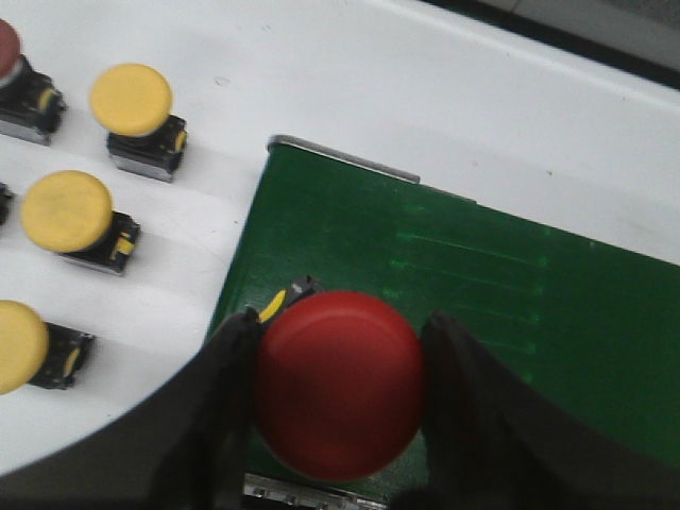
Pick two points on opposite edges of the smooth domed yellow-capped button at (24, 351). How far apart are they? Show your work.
True size ≈ 3.2 cm
Endpoints: (24, 305), (24, 384)
Size in pixels = 384 − 305 = 79 px
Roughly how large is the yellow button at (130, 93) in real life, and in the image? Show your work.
True size ≈ 3.6 cm
Endpoints: (130, 64), (130, 135)
Size in pixels = 135 − 64 = 71 px
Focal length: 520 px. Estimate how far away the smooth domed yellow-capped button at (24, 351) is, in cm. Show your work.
Distance from the camera = focal length × true size ÷ size in pixels = 520 × 3.2 ÷ 79 = 21.1 cm
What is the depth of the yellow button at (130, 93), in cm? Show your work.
Distance from the camera = focal length × true size ÷ size in pixels = 520 × 3.6 ÷ 71 = 26.4 cm
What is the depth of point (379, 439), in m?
0.108
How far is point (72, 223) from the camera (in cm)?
23.1
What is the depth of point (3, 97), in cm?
27.0
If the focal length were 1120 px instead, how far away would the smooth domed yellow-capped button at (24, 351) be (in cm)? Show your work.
Distance from the camera = focal length × true size ÷ size in pixels = 1120 × 3.2 ÷ 79 = 45.4 cm
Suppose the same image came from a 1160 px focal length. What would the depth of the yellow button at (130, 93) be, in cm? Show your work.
Distance from the camera = focal length × true size ÷ size in pixels = 1160 × 3.6 ÷ 71 = 58.8 cm
